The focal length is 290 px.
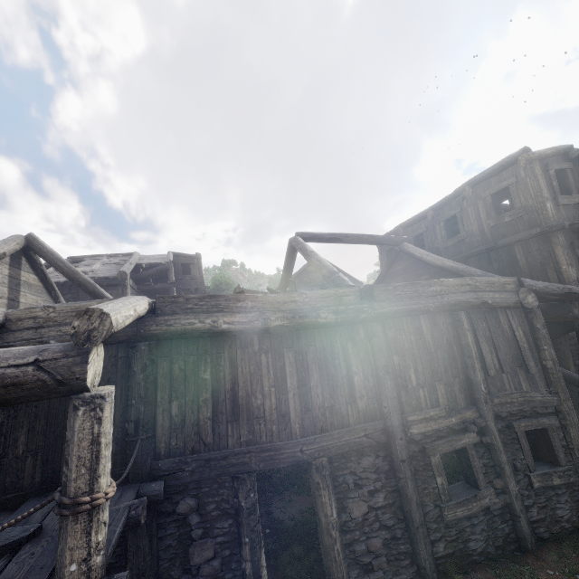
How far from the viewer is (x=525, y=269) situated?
10164 millimetres

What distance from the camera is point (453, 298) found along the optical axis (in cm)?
712

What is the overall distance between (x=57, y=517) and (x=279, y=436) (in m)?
3.32

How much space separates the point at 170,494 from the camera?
4.89 m

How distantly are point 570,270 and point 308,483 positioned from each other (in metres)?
10.5

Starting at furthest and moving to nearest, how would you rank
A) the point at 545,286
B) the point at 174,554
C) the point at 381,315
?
the point at 545,286
the point at 381,315
the point at 174,554

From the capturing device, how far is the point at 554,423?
6.98 metres

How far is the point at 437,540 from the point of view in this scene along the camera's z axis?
575 cm

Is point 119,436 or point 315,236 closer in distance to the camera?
point 119,436

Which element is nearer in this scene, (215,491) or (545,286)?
(215,491)

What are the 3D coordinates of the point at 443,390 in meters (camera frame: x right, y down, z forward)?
(3.52, 2.30, 6.60)

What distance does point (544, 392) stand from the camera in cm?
721

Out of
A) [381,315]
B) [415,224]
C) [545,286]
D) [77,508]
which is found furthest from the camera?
[415,224]

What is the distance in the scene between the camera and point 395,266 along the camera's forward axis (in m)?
12.9

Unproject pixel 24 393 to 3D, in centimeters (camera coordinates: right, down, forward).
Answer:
(-264, 104, 288)

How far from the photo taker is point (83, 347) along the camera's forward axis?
313 centimetres

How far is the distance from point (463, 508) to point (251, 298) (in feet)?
20.2

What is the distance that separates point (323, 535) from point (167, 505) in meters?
2.86

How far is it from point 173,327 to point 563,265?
11547 millimetres

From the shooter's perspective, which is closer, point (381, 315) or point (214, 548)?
point (214, 548)

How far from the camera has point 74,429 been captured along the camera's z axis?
2932 mm

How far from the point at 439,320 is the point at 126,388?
6807 mm

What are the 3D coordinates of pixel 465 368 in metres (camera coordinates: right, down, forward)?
(4.18, 1.88, 6.87)
